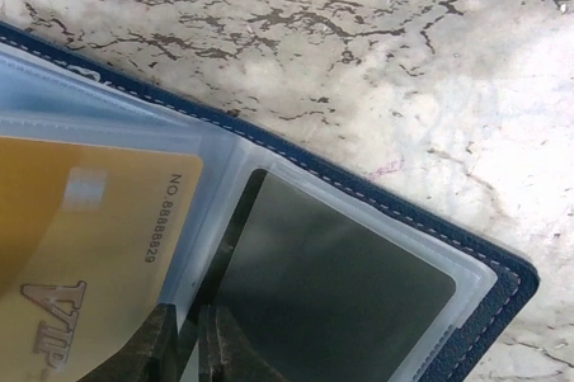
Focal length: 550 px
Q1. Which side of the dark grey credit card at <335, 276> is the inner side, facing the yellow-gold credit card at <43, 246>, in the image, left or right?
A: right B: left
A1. B

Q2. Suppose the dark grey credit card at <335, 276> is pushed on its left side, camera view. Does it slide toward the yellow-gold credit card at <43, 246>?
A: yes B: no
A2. B

